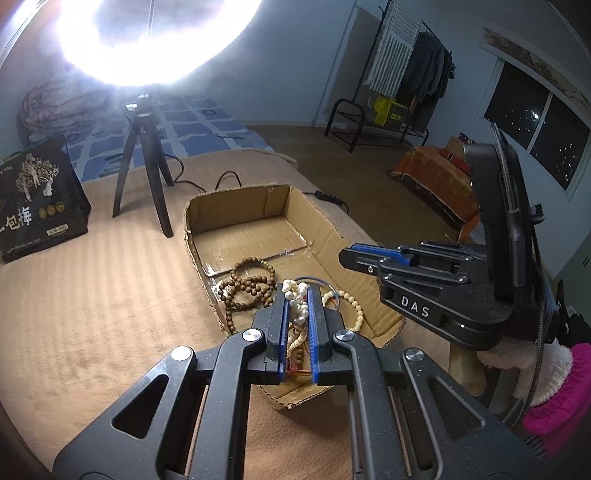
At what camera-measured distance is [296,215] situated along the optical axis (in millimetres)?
354

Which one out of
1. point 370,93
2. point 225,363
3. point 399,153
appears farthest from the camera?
point 399,153

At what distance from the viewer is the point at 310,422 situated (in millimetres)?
169

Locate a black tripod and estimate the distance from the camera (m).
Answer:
(154,174), 0.263 m

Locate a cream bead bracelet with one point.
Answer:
(355, 310)

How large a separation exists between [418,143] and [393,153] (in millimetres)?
913

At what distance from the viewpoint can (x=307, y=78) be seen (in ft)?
5.309

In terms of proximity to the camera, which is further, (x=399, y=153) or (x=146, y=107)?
(x=399, y=153)

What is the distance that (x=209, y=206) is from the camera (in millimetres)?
295

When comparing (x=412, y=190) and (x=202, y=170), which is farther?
(x=412, y=190)

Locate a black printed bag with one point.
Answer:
[37, 199]

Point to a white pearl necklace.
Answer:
[296,299]

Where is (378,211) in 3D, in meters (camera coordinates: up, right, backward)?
(0.114, 0.437, -1.157)

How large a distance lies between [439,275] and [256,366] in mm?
116

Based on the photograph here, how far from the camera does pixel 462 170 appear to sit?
4.422 feet

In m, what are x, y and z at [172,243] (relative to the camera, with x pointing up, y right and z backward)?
(-0.016, -0.176, -0.292)

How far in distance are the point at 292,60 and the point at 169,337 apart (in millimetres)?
1921

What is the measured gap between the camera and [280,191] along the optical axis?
34.7cm

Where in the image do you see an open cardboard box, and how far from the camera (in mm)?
[236, 196], 312 mm

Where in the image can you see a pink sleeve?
(567, 403)

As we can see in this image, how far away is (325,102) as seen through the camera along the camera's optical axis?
6.221 ft

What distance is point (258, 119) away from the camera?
169.0cm

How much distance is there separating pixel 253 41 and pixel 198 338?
5.745ft
